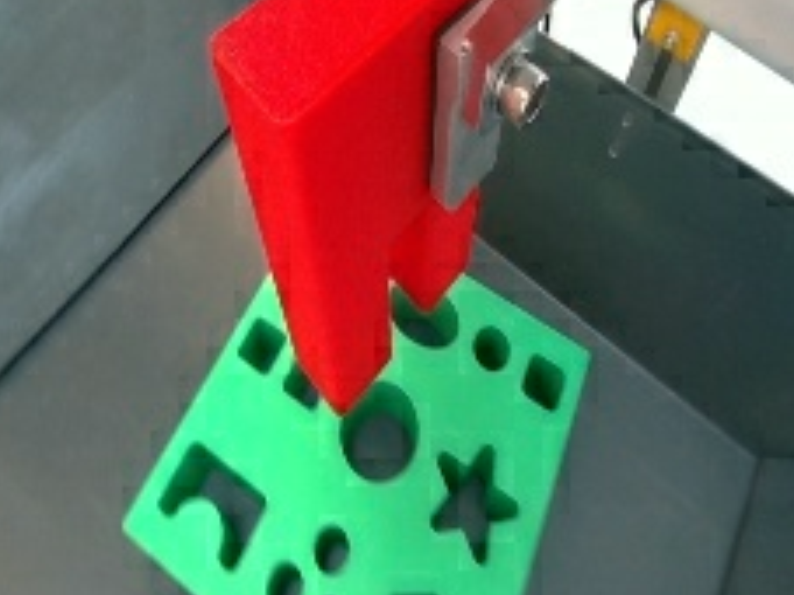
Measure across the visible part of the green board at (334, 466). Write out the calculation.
Actual span ≈ 23.8 cm
Edges: (182, 423), (539, 524)
Span in pixels = √((539 - 182)² + (524 - 423)²) = 371 px
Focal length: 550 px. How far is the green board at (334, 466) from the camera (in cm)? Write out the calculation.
Distance from the camera = focal length · actual span / span in pixels = 550 · 23.8 / 371 = 35.3 cm
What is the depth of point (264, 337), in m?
0.412
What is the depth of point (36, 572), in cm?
37.2
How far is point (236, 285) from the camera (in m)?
0.465
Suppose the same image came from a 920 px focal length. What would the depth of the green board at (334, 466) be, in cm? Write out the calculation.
Distance from the camera = focal length · actual span / span in pixels = 920 · 23.8 / 371 = 59.0 cm
